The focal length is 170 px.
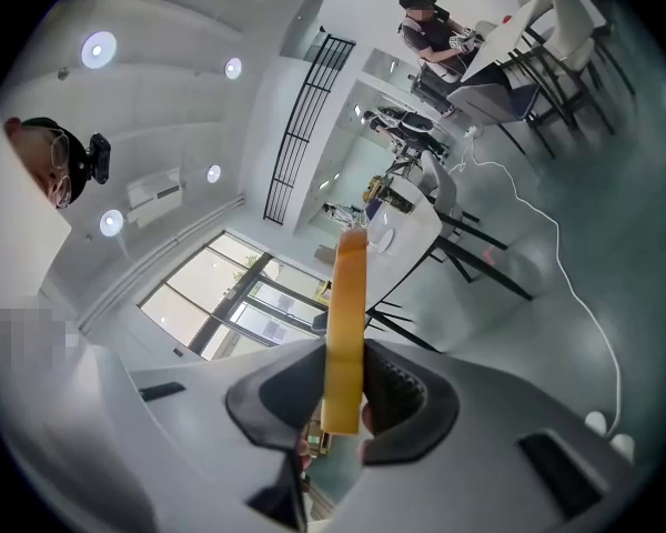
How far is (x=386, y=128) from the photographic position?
201.1cm

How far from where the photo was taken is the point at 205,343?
304.1 cm

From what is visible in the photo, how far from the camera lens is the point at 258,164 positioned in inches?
188.41

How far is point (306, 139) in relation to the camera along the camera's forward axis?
4064 mm

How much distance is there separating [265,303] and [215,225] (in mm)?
3122

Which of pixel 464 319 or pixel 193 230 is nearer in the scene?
pixel 464 319

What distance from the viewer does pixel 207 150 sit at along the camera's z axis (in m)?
3.464

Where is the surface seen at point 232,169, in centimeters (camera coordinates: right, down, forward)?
(-341.4, -320.9, 470.2)

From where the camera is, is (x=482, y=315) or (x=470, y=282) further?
(x=470, y=282)

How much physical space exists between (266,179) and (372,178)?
394.0 centimetres

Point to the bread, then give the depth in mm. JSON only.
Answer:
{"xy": [345, 311], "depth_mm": 100}

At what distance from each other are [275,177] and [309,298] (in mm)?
4030

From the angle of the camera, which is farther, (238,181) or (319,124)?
(238,181)

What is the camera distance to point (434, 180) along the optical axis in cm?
98.0

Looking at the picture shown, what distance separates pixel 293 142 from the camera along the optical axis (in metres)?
4.199

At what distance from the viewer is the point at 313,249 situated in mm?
5770

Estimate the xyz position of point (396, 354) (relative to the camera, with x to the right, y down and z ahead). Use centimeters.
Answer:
(3.3, 4.7, 7.9)

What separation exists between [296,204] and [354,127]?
11.028 ft
